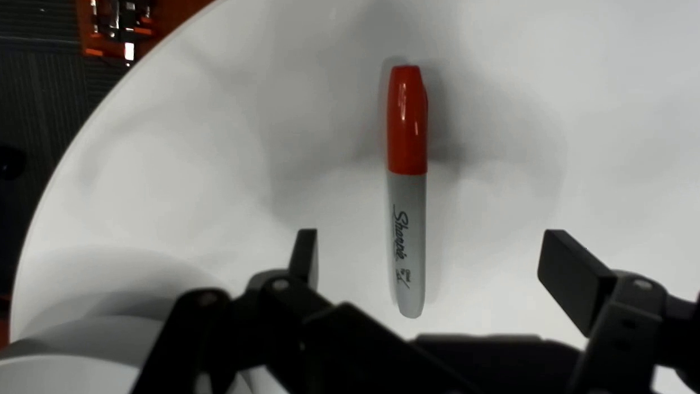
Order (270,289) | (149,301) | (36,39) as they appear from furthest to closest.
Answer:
1. (36,39)
2. (149,301)
3. (270,289)

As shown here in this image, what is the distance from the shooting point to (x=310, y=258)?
13.4 centimetres

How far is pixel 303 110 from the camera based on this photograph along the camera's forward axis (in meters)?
0.206

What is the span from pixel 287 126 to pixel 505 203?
0.126 meters

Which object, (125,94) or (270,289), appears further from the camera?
(125,94)

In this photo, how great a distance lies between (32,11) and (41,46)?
70mm

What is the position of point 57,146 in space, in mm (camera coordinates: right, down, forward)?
(-687, -118, 971)

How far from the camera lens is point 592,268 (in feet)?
0.416

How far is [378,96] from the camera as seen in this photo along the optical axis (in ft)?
0.673

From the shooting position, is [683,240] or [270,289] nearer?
[270,289]

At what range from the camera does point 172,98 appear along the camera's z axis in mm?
201

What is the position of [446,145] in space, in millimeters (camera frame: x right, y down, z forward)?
(50, -27, 216)

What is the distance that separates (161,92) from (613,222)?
25.2cm

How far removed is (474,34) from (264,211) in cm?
13.9

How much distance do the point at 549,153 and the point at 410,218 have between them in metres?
0.082

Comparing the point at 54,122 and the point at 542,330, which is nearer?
the point at 542,330

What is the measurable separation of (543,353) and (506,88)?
0.490 ft

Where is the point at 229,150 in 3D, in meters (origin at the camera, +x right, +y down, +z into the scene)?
(-0.062, -0.024, 0.212)

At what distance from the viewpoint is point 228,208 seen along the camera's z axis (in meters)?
0.224

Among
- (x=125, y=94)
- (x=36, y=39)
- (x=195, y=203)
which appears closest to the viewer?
(x=125, y=94)

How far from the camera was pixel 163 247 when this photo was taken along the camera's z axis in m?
0.231

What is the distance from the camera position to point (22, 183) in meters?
1.003

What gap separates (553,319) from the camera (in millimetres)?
259
